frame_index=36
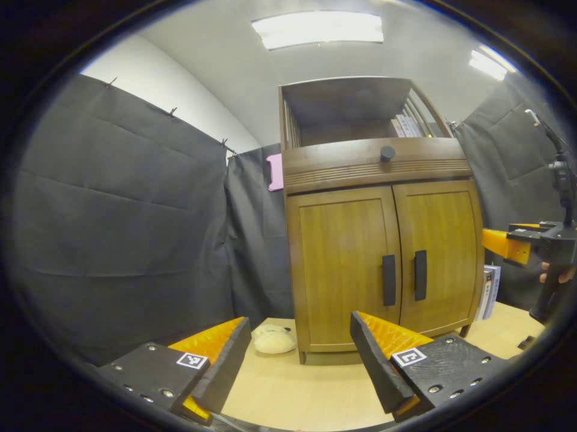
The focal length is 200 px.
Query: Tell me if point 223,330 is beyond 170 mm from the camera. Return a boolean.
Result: false
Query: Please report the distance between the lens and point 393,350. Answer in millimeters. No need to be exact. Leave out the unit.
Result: 70
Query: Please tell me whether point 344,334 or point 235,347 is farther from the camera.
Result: point 344,334
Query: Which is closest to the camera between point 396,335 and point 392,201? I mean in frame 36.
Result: point 396,335
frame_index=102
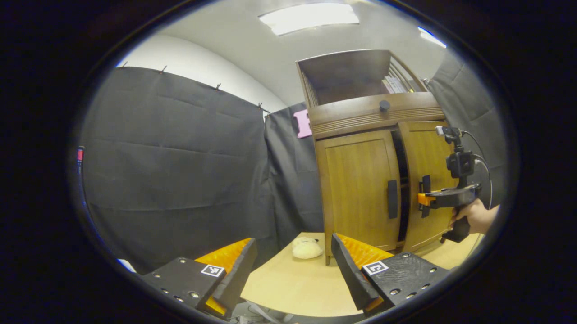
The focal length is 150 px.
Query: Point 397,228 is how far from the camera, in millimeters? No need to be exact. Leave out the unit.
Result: 355
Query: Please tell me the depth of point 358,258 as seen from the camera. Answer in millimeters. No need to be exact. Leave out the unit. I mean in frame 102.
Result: 84
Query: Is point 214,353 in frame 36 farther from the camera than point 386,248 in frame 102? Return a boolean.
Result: false
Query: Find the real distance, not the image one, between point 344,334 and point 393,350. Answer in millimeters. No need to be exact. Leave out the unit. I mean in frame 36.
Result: 399
